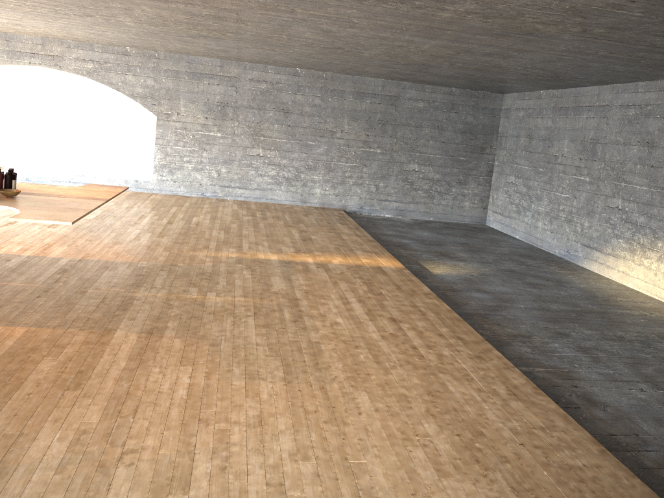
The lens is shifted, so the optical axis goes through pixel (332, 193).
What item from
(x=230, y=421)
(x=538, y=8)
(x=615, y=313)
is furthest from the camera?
(x=615, y=313)

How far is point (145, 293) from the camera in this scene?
4719 millimetres

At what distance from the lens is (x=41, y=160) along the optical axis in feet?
33.8

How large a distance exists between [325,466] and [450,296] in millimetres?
3586

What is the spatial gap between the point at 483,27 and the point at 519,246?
17.2ft

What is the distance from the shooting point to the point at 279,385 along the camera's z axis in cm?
333

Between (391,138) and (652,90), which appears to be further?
(391,138)

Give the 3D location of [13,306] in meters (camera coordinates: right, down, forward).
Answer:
(-2.29, 0.81, 4.12)

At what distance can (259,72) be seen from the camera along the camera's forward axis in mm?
10384

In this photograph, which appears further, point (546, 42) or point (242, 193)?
point (242, 193)

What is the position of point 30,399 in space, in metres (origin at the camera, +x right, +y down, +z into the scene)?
(-1.52, 1.04, 2.88)

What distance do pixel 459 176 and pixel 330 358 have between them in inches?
314

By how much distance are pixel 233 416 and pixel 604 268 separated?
6.40 m

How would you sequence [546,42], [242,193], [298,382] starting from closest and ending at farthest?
[298,382], [546,42], [242,193]

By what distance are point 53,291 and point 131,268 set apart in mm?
923

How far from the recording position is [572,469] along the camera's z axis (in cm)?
278

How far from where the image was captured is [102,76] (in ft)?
32.7

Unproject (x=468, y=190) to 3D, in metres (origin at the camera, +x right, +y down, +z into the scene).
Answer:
(2.70, -0.06, 11.32)

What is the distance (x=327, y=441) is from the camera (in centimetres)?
279

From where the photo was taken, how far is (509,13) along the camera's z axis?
4.35 m

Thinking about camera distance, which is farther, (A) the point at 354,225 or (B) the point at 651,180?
(A) the point at 354,225

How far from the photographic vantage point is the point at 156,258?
19.2 feet

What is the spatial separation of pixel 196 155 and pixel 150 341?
22.8 ft
